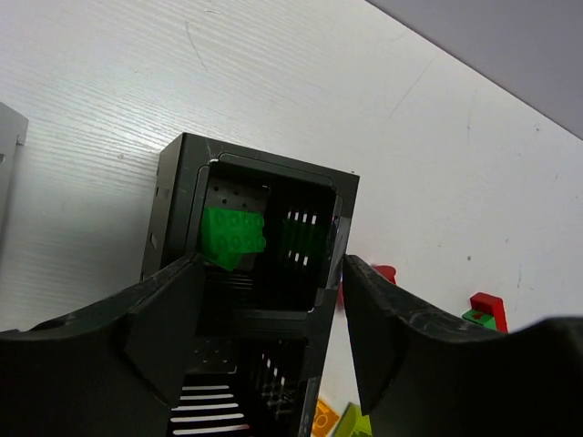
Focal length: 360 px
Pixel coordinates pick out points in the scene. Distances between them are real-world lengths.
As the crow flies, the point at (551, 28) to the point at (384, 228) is 24.2 centimeters.
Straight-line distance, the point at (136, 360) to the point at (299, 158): 28.1 centimeters.
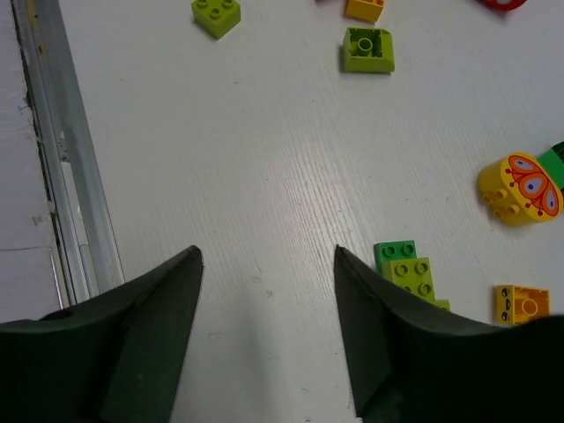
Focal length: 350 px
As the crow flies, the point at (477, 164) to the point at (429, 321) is 29.4 centimeters.
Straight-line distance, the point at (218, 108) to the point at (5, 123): 17.8 centimeters.
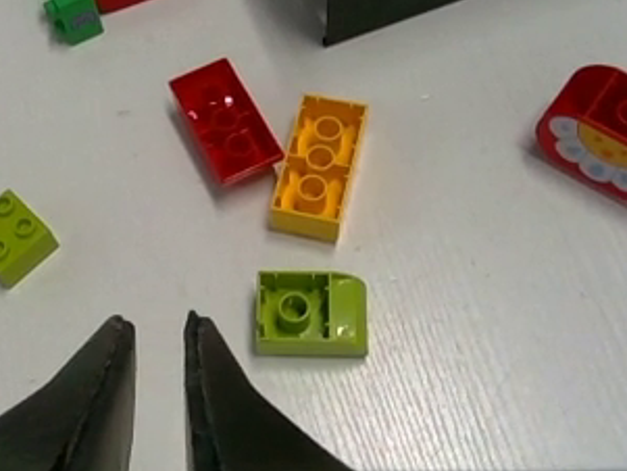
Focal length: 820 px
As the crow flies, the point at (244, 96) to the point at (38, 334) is 14.8 centimeters.
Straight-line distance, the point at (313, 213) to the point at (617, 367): 14.4 centimeters.
